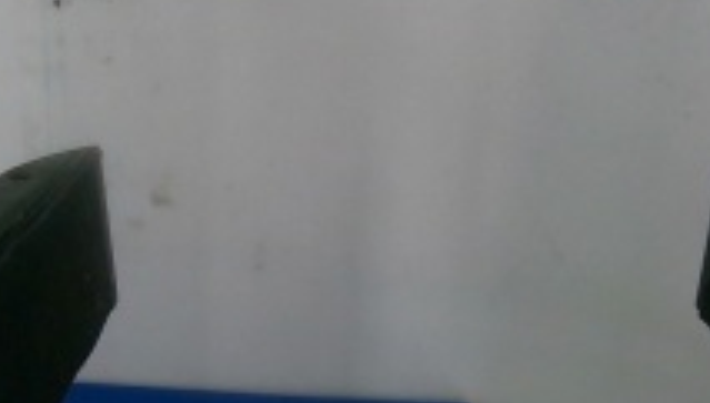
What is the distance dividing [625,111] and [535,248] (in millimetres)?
57

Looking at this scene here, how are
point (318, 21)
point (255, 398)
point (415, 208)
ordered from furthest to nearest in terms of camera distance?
point (255, 398), point (415, 208), point (318, 21)

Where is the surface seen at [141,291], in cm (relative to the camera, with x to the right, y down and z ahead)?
(-7.9, 3.3, 27.0)

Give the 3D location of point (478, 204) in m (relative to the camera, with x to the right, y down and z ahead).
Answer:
(0.043, 0.001, 0.258)

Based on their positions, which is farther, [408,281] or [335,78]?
[408,281]

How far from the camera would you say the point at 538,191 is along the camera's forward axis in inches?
10.08

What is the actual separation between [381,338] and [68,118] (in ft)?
0.454

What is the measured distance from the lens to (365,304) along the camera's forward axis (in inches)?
10.64

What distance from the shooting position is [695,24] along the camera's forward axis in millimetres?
238

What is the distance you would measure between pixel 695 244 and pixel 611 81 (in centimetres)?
6.8

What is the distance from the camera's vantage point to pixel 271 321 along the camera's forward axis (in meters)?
0.273

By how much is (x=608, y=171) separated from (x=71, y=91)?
18.9 centimetres

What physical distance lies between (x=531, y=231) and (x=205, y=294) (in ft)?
0.396

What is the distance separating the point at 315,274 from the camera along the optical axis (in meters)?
0.267

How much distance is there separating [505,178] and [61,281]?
0.194 m

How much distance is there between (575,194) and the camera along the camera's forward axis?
0.841 ft

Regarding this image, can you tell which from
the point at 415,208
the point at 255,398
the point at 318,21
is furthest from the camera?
the point at 255,398

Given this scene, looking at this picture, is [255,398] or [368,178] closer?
[368,178]

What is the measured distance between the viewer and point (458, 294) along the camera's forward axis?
0.269m

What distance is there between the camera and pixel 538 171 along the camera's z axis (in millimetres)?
254

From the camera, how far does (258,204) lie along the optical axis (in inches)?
10.18

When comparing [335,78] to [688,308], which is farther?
[688,308]

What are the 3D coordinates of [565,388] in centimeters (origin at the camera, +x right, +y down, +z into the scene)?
(7.9, 7.0, 28.1)
